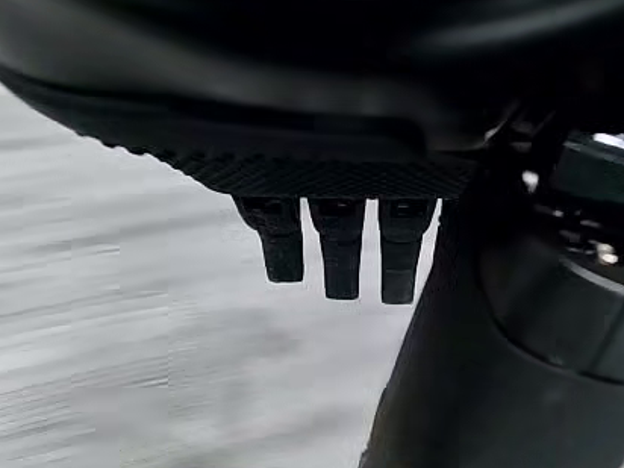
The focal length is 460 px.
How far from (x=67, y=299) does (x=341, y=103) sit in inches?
20.69

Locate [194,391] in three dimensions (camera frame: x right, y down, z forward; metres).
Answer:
(-0.123, 0.167, 0.496)

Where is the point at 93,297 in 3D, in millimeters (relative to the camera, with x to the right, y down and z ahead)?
(-221, 68, 510)

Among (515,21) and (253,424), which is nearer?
(515,21)

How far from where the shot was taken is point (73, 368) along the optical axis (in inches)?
19.44

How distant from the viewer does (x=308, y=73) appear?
0.051m

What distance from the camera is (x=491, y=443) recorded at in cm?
5.8

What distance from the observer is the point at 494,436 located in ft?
0.187

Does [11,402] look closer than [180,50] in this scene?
No

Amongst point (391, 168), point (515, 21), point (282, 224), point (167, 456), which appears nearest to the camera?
point (515, 21)

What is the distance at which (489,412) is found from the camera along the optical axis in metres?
0.056

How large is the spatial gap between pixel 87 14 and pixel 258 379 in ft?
1.605

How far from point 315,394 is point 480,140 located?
1.608ft

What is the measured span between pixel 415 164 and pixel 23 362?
540 mm

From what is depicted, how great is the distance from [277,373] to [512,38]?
49.7 centimetres

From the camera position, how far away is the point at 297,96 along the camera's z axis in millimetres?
53

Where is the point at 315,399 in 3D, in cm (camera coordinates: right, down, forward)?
(0.4, 18.5, 50.4)

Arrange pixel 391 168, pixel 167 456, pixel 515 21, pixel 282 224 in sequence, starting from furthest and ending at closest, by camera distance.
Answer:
pixel 167 456 > pixel 282 224 > pixel 391 168 > pixel 515 21

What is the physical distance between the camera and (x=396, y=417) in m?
0.070

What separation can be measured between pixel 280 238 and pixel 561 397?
115mm

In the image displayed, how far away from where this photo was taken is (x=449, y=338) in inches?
2.30

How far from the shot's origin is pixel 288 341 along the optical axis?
514mm

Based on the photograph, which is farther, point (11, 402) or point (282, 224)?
point (11, 402)
